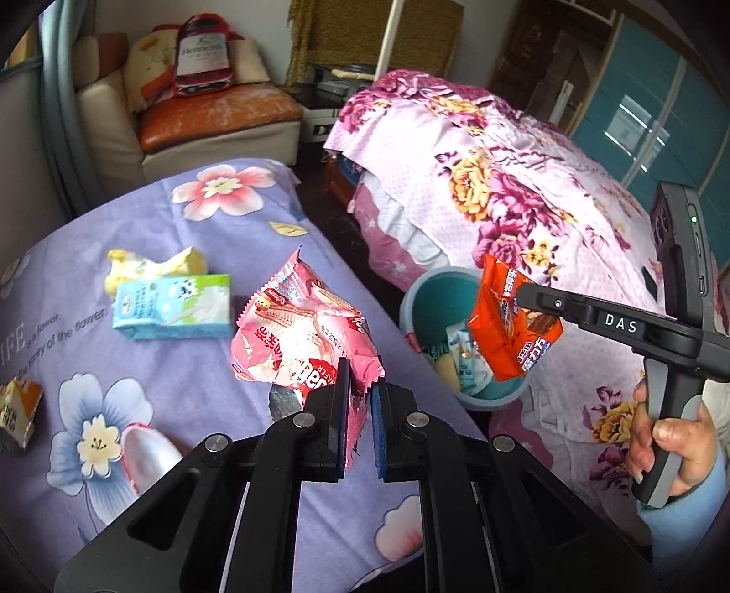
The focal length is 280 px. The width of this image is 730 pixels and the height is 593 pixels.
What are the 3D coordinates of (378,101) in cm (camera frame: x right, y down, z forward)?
(5.6, -51.0, 59.8)

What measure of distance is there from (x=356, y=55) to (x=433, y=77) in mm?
934

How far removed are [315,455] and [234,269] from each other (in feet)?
0.883

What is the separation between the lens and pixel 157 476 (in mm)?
154

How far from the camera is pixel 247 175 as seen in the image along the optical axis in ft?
1.287

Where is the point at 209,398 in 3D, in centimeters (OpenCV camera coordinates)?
(-13.0, 9.0, 21.1)

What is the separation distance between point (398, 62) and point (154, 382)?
2.027 meters

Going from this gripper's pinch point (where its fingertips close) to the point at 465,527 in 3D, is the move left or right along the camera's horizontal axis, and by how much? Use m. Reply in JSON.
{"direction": "right", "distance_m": 0.022}

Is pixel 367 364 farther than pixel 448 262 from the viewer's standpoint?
No

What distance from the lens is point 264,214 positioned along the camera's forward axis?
349 millimetres

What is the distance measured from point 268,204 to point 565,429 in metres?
0.656

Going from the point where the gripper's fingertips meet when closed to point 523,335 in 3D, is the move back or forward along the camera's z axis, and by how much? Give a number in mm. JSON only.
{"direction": "forward", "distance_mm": 36}

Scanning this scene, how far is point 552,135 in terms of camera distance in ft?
3.463

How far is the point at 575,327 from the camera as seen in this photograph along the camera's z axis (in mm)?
361

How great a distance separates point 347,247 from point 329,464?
1021mm

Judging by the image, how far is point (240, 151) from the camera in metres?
0.905

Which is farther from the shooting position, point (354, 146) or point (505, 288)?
point (354, 146)

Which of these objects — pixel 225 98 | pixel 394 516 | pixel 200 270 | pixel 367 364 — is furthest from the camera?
pixel 225 98

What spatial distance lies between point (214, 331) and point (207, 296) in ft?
0.107

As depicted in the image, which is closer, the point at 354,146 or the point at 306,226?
the point at 306,226

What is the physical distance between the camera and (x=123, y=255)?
222 mm

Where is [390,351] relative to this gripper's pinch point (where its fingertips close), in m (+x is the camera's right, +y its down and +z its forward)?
(0.034, 0.020, 0.146)

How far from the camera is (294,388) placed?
0.452 feet

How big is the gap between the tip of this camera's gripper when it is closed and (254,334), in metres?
0.061

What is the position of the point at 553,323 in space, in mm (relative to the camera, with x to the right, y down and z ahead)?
(138, 18, 161)

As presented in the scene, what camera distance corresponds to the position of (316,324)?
5.48 inches

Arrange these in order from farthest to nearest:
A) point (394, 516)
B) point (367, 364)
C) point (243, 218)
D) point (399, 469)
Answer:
point (243, 218) > point (394, 516) > point (367, 364) > point (399, 469)
